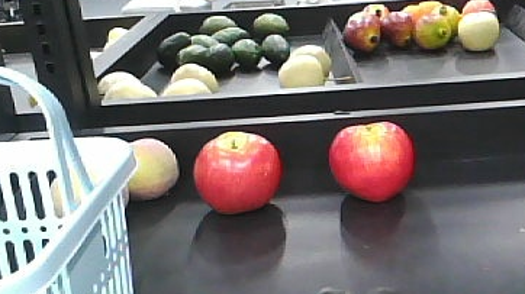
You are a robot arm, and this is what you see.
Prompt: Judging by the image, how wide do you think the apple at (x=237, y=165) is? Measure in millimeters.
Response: 96

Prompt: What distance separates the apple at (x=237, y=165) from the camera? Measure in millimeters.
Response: 780

